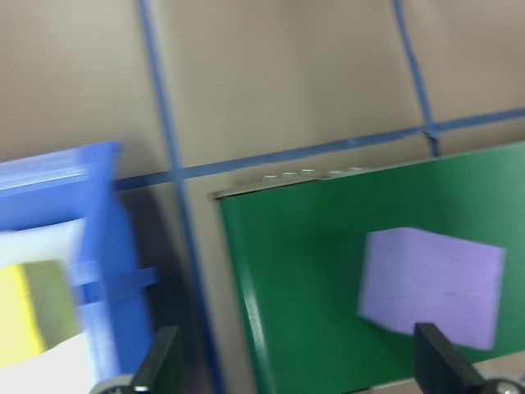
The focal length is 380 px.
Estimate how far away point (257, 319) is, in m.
0.261
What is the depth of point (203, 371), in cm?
32.2
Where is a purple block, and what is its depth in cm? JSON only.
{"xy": [431, 287], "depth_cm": 27.0}
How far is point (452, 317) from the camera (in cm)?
26.9
